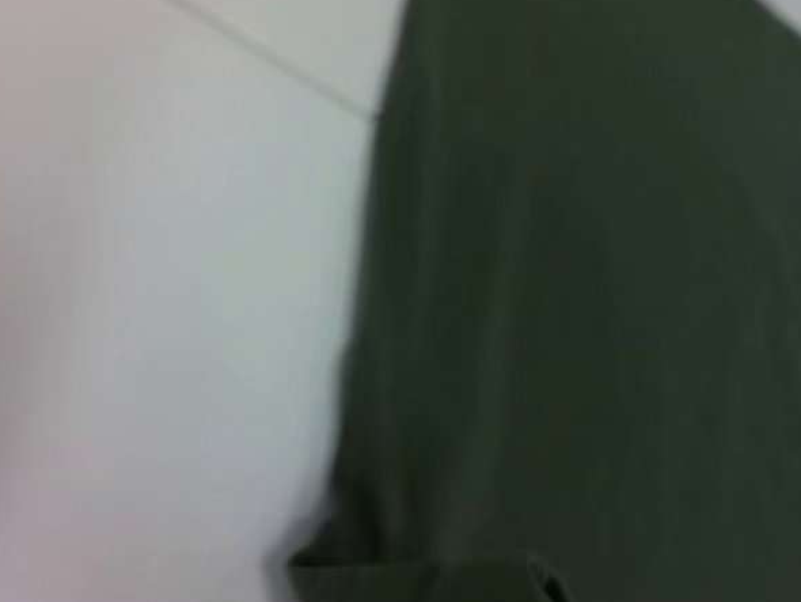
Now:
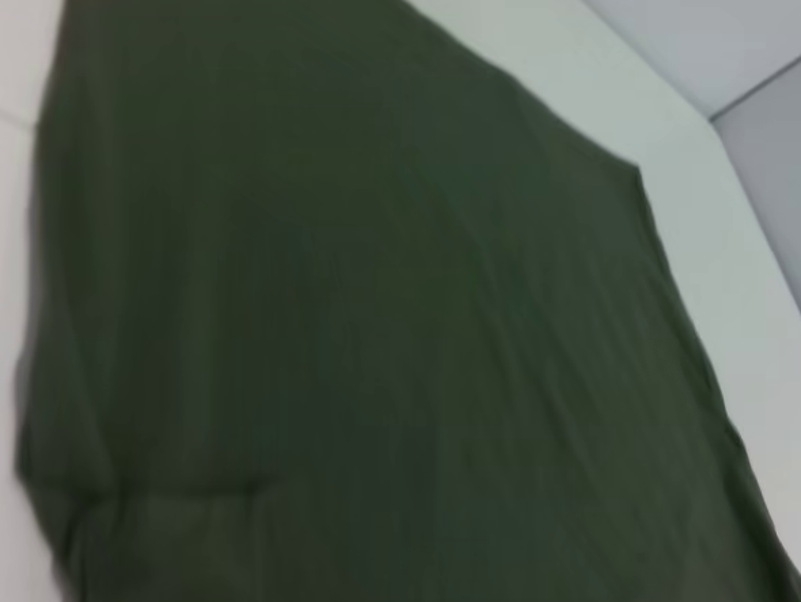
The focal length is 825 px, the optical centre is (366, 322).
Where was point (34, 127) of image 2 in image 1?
[375, 116]
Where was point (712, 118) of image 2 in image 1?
out of view
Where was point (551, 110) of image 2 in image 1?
out of view
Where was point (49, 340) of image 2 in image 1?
[372, 338]
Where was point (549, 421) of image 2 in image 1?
out of view
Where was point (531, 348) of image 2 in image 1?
out of view
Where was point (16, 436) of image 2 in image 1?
[338, 429]
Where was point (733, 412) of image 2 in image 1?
out of view
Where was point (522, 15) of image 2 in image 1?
out of view
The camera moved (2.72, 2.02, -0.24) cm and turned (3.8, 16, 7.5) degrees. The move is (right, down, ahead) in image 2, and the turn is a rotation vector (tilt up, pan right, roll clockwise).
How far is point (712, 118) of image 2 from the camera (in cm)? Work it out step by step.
In image 1: out of view, so can't triangulate
Estimated depth ~ 105.6 cm
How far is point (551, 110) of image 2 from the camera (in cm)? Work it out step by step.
In image 1: out of view, so can't triangulate
Estimated depth ~ 67.2 cm
